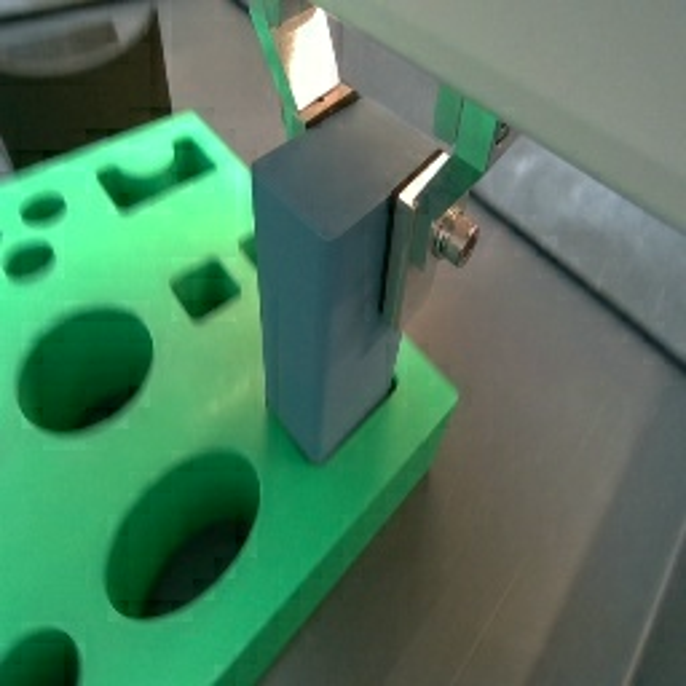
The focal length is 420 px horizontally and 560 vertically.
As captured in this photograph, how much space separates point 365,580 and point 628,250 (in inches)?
10.08

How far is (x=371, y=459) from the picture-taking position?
168mm

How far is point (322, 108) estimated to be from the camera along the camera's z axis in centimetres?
13.0

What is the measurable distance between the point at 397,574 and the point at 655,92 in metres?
0.176

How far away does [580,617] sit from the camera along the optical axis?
0.635ft

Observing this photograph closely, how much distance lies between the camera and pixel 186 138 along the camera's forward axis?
27.1cm

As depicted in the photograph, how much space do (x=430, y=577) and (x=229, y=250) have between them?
157 mm

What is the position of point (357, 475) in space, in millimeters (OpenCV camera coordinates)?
(9, 38, 164)

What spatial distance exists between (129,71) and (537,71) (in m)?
0.334

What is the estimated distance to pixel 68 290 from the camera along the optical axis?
7.67 inches

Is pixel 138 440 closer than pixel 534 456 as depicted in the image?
Yes

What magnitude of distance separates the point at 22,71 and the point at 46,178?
87 mm

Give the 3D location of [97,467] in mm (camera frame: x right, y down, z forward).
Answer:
(-88, 34, 154)

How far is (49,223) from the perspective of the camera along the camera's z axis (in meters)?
0.234

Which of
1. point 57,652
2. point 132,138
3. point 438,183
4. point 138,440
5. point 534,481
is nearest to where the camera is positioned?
point 438,183

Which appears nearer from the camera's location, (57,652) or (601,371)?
(57,652)

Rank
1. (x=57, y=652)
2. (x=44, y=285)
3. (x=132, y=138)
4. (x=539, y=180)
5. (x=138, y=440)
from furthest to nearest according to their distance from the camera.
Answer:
(x=539, y=180)
(x=132, y=138)
(x=44, y=285)
(x=138, y=440)
(x=57, y=652)

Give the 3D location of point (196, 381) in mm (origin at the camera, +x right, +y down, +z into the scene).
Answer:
(-58, 11, 177)

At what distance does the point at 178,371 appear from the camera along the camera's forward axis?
7.05 inches

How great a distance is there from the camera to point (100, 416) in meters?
0.218

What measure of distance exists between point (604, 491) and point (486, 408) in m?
0.070

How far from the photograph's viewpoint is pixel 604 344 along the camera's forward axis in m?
0.286
